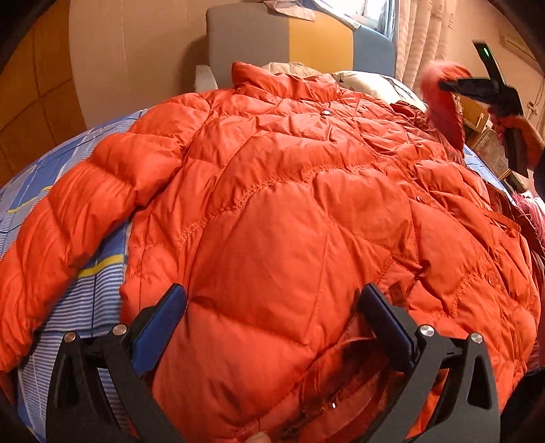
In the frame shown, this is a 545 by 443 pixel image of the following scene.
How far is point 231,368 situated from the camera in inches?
3.11

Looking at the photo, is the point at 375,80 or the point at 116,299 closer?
the point at 116,299

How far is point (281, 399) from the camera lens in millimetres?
74

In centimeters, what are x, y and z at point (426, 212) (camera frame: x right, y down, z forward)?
(13.7, -1.3, 15.0)

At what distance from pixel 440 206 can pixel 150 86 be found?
1.504 m

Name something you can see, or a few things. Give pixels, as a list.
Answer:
- blue checked bedsheet (85, 283)

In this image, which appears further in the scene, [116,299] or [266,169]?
[266,169]

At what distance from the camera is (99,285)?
0.110 metres

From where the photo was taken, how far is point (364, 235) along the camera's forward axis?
13.0 centimetres

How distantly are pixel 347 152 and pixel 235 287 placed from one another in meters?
0.165

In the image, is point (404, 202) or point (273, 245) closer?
point (273, 245)

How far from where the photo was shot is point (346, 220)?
13.5 centimetres

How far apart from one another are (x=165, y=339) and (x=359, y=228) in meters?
0.132

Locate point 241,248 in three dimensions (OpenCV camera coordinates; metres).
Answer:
(-0.017, 0.012, 0.118)

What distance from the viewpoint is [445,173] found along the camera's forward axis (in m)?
0.183

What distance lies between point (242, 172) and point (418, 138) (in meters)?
0.298

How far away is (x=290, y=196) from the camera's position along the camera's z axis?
0.463ft

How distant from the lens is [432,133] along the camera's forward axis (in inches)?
11.35
